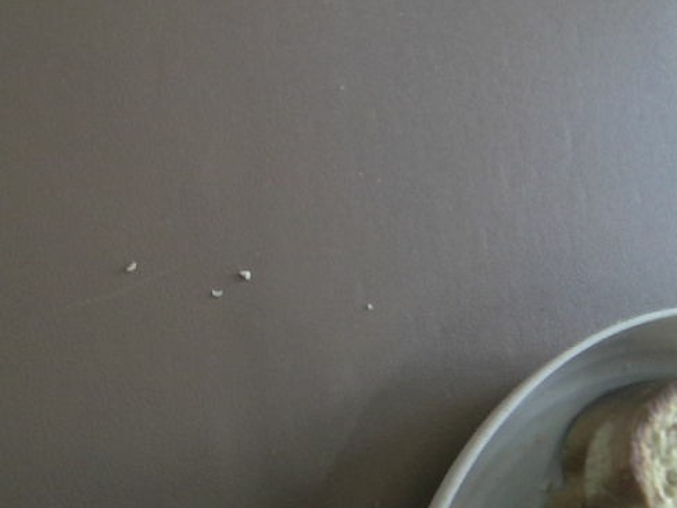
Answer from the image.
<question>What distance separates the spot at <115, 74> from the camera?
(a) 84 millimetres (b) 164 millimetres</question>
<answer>b</answer>
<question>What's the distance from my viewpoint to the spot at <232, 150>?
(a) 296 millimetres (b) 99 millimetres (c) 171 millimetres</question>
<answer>c</answer>
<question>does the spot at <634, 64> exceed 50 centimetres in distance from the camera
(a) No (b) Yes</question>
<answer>a</answer>
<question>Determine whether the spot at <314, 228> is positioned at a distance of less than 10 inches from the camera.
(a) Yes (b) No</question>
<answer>a</answer>
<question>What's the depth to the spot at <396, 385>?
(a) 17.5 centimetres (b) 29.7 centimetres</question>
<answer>a</answer>
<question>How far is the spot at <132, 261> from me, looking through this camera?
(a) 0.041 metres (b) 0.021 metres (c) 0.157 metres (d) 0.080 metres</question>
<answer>c</answer>
